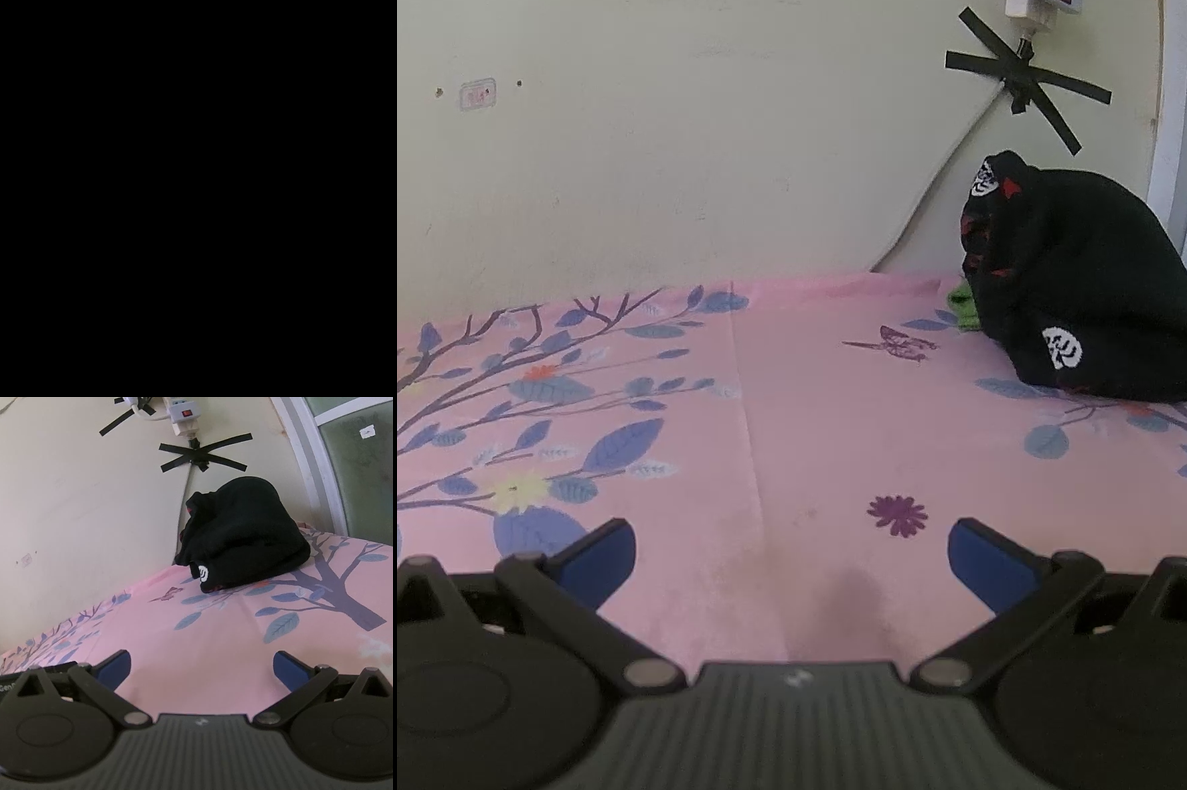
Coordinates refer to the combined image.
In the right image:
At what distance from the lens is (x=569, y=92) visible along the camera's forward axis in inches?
14.04

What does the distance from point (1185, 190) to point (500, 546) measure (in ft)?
2.65

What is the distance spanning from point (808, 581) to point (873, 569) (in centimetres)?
2.9

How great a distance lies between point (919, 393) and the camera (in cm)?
34.3

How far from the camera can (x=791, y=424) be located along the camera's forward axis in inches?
11.83

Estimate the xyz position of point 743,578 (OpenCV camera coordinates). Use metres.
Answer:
(-0.020, 0.075, 0.196)

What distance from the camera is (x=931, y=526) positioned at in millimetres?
227

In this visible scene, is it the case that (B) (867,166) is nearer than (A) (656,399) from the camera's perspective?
No

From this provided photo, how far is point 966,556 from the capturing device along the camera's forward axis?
0.12 m

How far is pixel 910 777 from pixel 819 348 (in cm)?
36.5

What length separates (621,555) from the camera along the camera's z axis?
12.5cm

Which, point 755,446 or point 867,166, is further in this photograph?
point 867,166

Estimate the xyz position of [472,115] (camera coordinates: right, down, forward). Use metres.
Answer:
(-0.290, -0.255, 0.336)

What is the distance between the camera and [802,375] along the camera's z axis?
0.36m

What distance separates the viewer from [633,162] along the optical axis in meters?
0.41

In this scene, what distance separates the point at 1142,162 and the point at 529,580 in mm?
771

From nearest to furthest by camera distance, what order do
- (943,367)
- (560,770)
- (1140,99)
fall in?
(560,770), (943,367), (1140,99)
